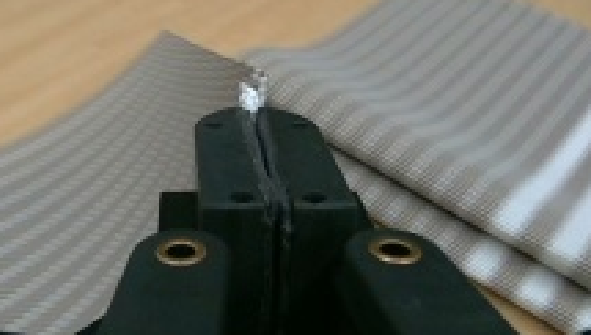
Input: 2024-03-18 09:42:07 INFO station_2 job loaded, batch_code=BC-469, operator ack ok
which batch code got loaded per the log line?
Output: BC-469
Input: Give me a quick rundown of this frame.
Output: A black two-fingered gripper points away from the camera over a light wood-look surface. Striped grey-beige woven material lies on both sides of it, and there's a small shiny silvery-white bit at the fingertips. The image is fairly soft and blurry.
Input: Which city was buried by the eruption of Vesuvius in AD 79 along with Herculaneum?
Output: Pompeii
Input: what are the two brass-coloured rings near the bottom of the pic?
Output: They're brass-coloured rings around the holes in the black gripper's joints.
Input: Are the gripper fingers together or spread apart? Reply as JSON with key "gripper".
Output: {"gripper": "together"}
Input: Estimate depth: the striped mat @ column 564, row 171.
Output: 32 cm
